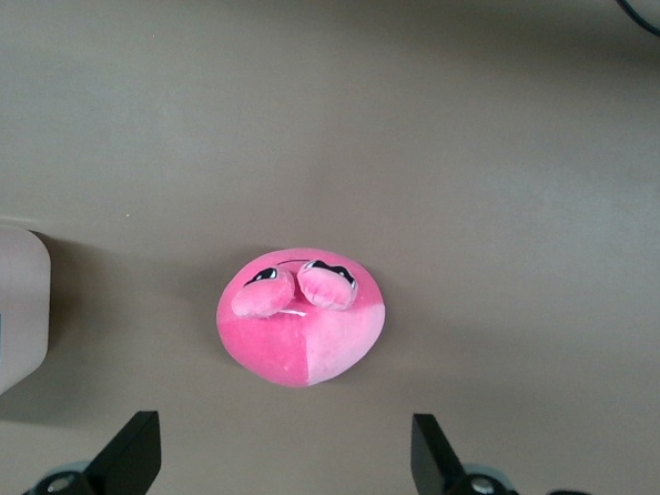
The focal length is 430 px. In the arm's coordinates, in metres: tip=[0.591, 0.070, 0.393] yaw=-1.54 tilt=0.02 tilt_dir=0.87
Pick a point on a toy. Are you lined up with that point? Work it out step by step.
Toy: pixel (302, 316)
Spot straight below the gripper: (308, 304)
Offset right in the image: about -0.007 m
Offset up in the image: about -0.013 m
Image right, in the arm's axes = (cos(yaw), sin(yaw)) = (cos(-1.54), sin(-1.54)) = (0.031, -1.000)
Image up, in the arm's axes = (-sin(yaw), cos(yaw)) = (1.000, 0.031)
Move = offset right * image right + offset up * image up = -0.007 * (0.031, -1.000) + (-0.013) * (1.000, 0.031) = (-0.013, 0.007) m
Goal = tip + move = (0.591, 0.070) + (-0.013, 0.007) = (0.578, 0.077) m
Length of the move = sqrt((-0.013)^2 + 0.007^2) = 0.015 m
Lined up (within 0.02 m)? 0.015 < 0.02, so yes
